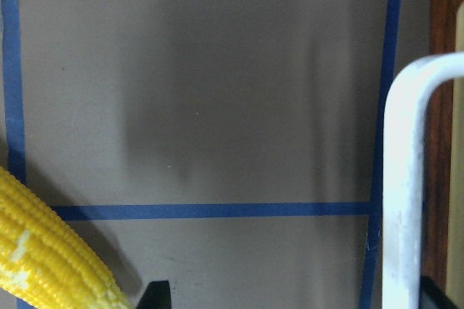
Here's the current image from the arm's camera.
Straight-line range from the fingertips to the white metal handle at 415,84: 9.6 centimetres.
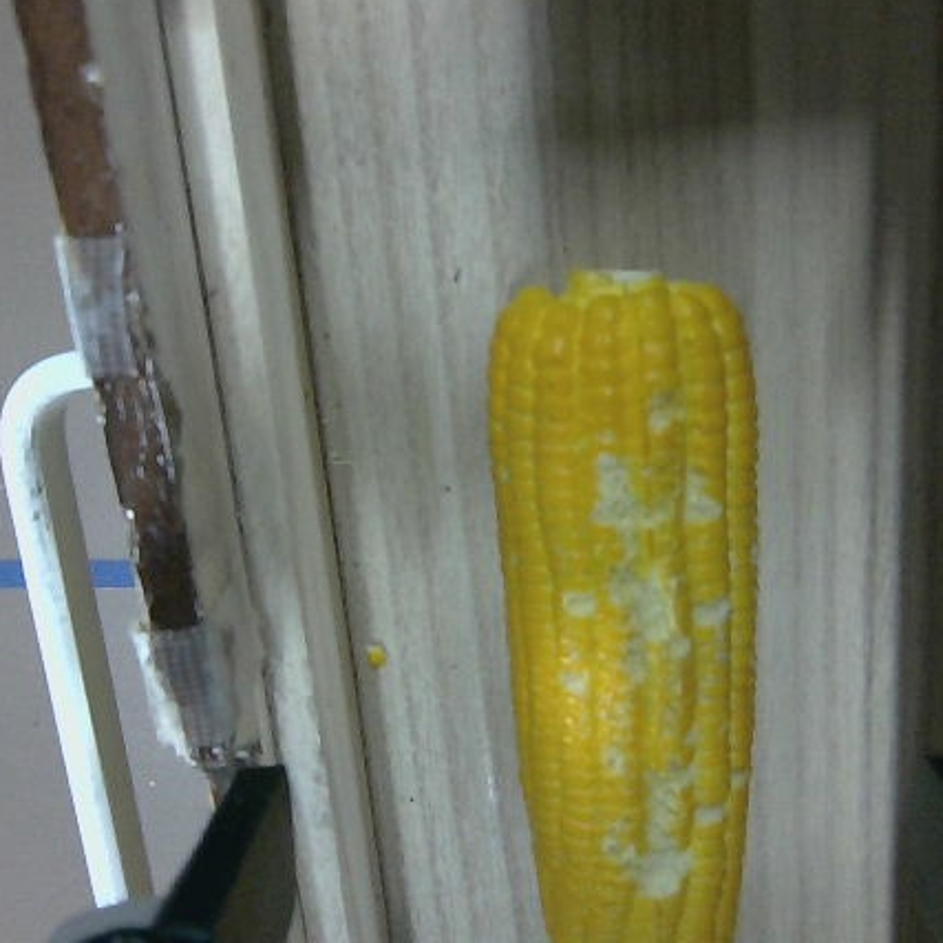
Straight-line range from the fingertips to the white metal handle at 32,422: 12.0 centimetres.
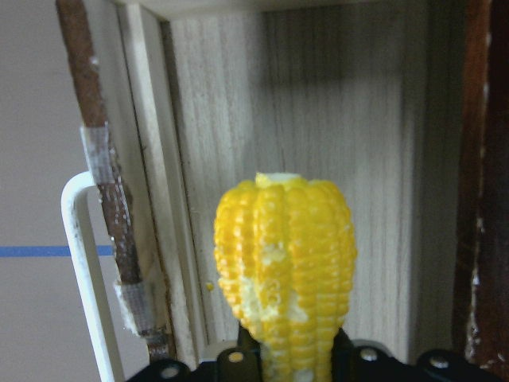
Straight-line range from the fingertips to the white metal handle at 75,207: 11.1 centimetres.
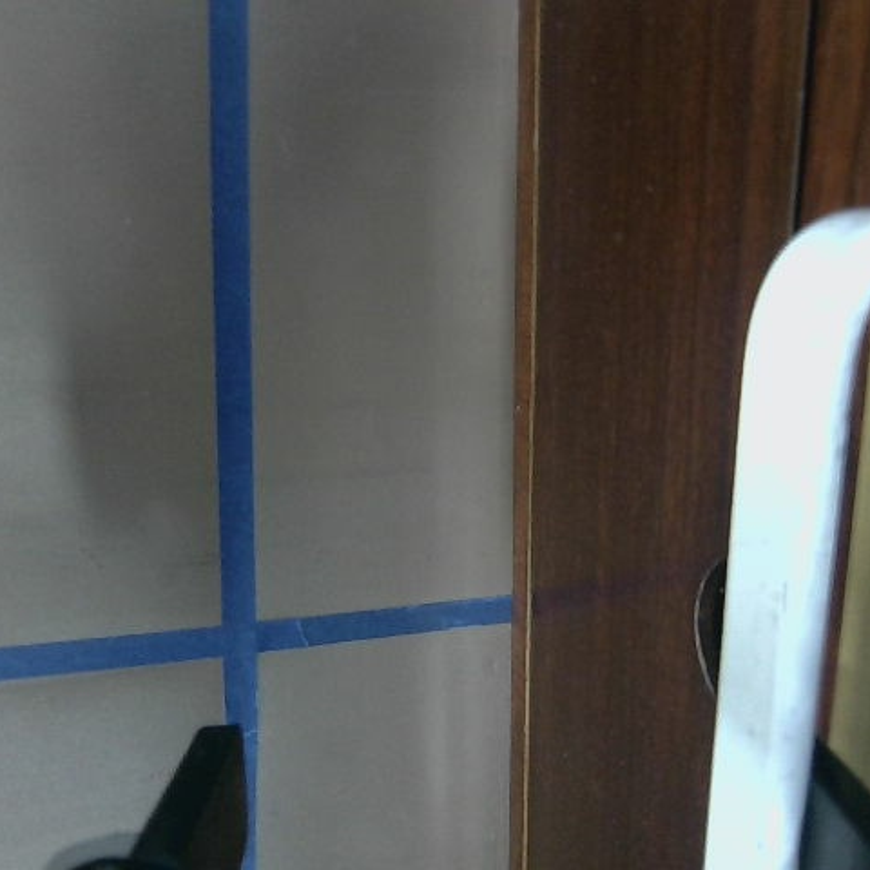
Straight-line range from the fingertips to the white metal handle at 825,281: 10.0 centimetres.
